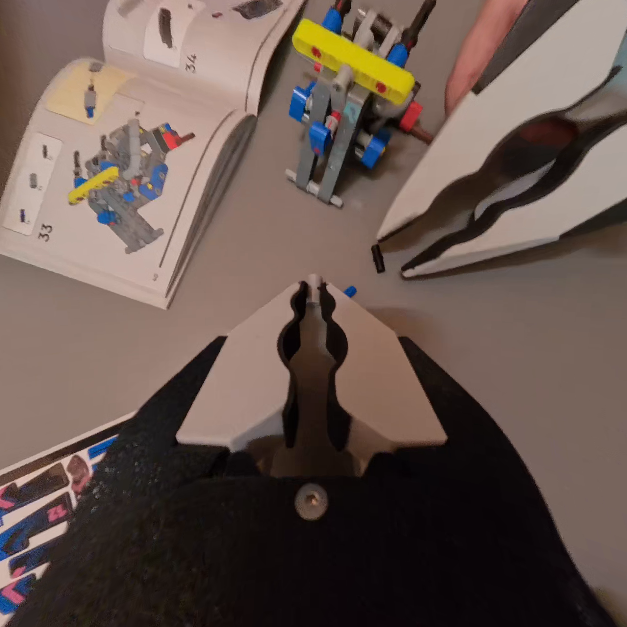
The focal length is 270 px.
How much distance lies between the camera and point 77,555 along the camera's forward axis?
0.046m

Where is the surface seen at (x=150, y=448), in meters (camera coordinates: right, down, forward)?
(-0.037, 0.031, 0.062)

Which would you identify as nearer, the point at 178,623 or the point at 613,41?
the point at 178,623

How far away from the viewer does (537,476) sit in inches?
5.37

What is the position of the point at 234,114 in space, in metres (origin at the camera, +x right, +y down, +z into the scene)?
(-0.046, -0.118, 0.161)

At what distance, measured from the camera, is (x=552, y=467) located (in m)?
0.138

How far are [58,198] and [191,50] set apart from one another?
4.72 inches

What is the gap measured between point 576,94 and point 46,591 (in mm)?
184

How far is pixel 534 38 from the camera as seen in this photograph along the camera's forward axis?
9.0 centimetres

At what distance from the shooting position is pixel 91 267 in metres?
0.147

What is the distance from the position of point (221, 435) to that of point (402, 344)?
0.207 ft

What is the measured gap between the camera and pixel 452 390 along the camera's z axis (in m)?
0.077

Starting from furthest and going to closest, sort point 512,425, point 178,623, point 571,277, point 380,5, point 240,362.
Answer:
1. point 380,5
2. point 571,277
3. point 512,425
4. point 240,362
5. point 178,623

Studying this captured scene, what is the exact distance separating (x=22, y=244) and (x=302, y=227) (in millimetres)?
153

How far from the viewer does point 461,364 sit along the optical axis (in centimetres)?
14.8

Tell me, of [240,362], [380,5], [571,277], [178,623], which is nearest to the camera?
[178,623]

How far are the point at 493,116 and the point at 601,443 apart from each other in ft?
0.554

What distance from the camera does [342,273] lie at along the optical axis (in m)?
0.157

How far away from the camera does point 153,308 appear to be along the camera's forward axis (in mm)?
147

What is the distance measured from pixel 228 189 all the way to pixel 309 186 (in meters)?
0.050

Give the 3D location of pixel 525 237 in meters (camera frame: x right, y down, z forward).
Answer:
(0.091, -0.032, 0.116)

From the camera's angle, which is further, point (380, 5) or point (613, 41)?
point (380, 5)

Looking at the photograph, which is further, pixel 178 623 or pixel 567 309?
pixel 567 309
